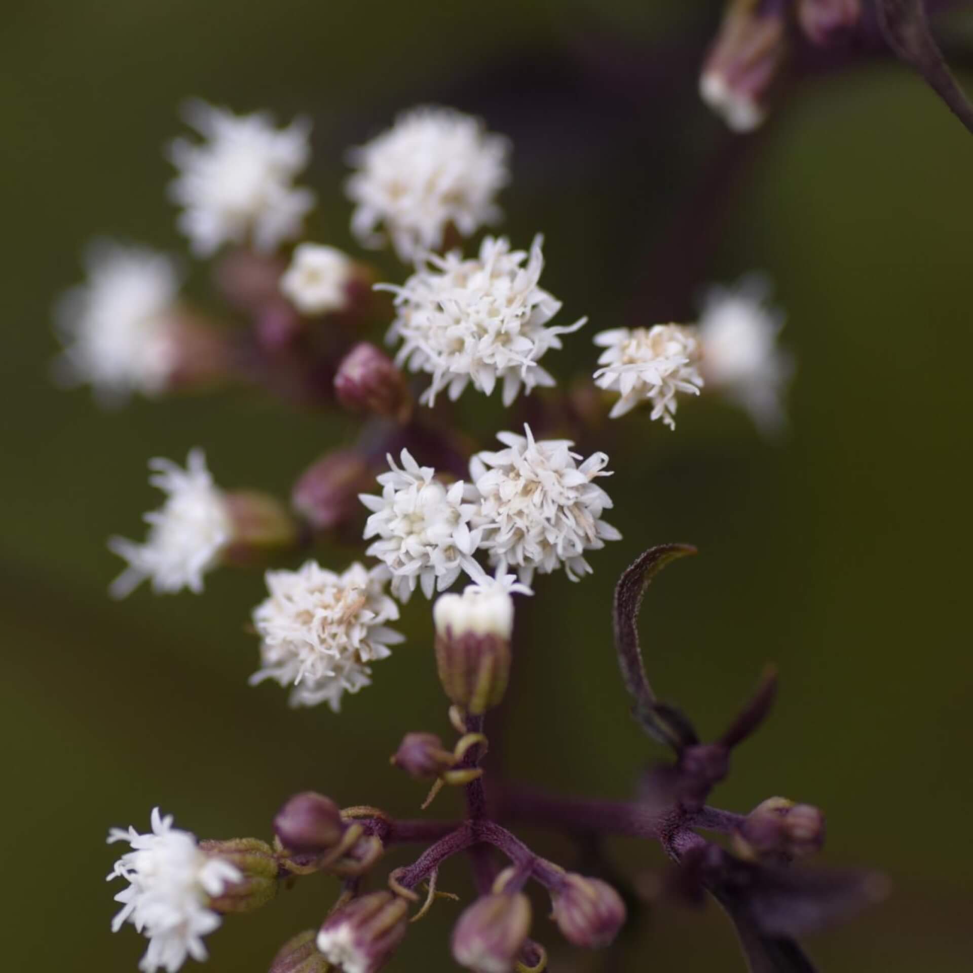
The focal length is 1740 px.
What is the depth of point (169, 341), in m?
0.100
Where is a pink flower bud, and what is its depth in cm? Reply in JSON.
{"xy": [372, 383], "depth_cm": 8.1}
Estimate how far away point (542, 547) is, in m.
0.075
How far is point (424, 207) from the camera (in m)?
0.087
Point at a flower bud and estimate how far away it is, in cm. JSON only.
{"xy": [474, 646], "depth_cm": 7.0}
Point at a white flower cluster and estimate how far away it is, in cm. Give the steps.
Position in the image: (491, 516)
Edges: (365, 535), (608, 496)
Size in pixels = √((608 - 365)² + (535 - 496)²) = 246 px
Real size ≈ 1.1 cm
Distance from the camera = focal length · real size / size in pixels = 1740 · 1.1 / 246 = 7.8 cm
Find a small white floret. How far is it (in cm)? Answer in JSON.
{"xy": [478, 321], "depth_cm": 7.6}
